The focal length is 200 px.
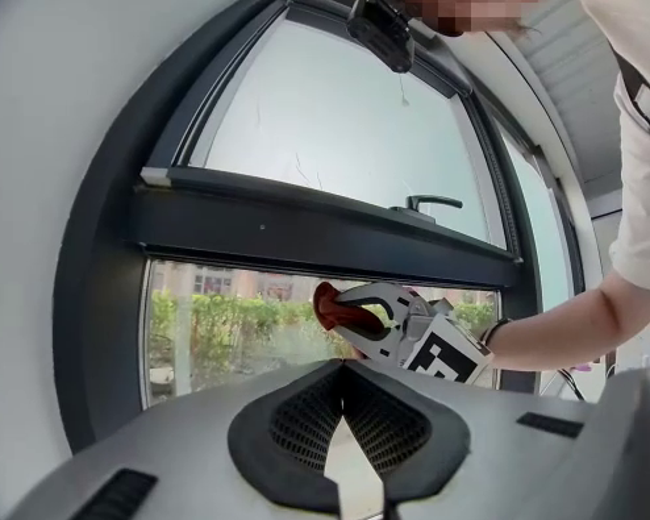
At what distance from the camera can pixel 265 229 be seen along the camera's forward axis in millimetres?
227

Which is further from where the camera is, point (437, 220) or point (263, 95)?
point (437, 220)

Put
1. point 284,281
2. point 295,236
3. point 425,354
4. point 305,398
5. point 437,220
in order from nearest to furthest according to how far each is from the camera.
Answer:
point 305,398 → point 425,354 → point 295,236 → point 284,281 → point 437,220

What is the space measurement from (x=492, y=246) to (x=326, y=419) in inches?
19.64

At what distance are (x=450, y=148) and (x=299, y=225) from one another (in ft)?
1.935

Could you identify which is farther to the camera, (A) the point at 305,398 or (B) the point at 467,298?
(B) the point at 467,298

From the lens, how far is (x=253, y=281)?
30.8 cm

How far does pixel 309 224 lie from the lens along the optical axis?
247mm

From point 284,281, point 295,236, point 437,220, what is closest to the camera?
point 295,236

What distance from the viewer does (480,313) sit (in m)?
0.477

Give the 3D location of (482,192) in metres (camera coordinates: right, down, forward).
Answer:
(0.519, -0.227, 0.531)

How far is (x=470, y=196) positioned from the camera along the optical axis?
500 millimetres

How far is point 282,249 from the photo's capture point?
23.0 centimetres

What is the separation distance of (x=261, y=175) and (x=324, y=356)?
1.070ft

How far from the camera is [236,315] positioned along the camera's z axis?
29.6 centimetres

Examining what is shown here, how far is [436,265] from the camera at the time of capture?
314 mm

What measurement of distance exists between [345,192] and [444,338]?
0.281 meters

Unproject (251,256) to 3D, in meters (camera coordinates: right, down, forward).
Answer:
(-0.082, -0.005, 0.219)

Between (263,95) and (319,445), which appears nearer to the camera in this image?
(319,445)

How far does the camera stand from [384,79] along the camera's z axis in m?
0.458

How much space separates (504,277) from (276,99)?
684 mm

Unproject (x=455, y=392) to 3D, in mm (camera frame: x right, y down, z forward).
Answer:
(52, 54, 61)

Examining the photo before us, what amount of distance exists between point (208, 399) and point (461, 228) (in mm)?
575
